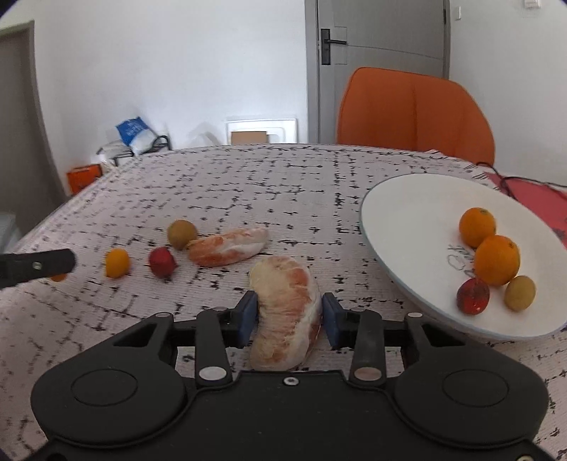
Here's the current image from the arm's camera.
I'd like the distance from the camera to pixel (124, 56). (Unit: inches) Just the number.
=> 52.1
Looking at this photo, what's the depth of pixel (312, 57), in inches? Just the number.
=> 51.1
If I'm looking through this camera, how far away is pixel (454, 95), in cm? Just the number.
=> 57.8
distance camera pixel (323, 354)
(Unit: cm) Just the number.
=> 14.1
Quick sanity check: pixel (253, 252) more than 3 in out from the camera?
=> yes
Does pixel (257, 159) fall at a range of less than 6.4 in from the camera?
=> no
